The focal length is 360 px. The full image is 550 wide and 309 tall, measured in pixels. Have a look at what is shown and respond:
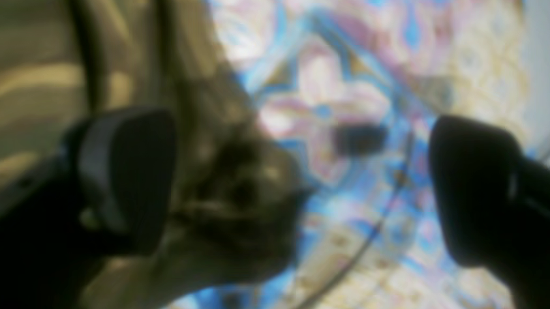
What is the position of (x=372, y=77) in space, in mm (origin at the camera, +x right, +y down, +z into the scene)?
(61, -48, 218)

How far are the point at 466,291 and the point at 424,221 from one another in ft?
0.189

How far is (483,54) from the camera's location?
0.224 meters

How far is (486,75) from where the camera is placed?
225mm

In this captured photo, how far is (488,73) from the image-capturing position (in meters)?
0.225

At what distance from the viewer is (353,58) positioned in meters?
0.216

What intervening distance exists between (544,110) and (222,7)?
220mm

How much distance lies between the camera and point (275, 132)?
8.40 inches

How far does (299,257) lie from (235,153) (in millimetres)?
76

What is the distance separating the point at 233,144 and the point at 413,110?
0.114 m

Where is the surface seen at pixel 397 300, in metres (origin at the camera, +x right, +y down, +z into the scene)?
(0.080, 0.095, 0.228)

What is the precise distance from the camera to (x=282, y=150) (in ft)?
0.704

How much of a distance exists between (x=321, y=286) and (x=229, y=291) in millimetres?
56

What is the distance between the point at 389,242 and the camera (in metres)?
0.225

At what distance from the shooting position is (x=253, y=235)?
216mm

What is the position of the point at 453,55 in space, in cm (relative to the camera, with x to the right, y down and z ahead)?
(11.5, -6.4, 22.2)

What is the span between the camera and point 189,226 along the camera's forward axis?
0.211 meters

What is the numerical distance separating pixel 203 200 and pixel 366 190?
10.0cm
